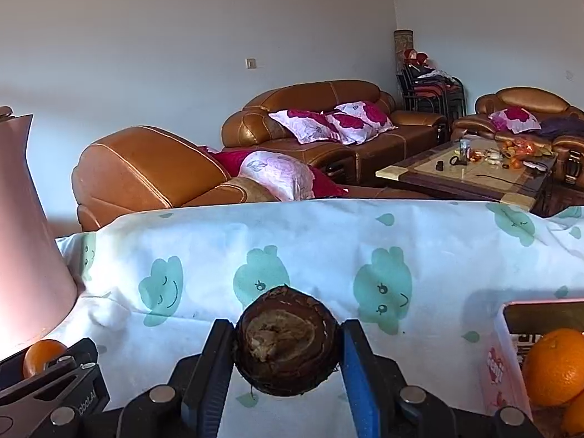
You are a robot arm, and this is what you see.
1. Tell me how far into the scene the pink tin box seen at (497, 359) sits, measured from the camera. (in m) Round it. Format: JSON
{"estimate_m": 0.15}
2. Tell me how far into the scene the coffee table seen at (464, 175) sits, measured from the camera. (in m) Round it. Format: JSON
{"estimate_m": 1.45}
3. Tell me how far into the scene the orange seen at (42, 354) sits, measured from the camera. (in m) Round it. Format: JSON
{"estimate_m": 0.16}
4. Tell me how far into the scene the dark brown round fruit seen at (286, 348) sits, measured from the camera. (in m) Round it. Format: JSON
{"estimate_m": 0.10}
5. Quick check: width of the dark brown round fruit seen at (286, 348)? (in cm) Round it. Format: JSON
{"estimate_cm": 4}
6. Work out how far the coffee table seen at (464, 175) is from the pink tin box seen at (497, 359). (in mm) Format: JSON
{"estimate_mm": 1543}
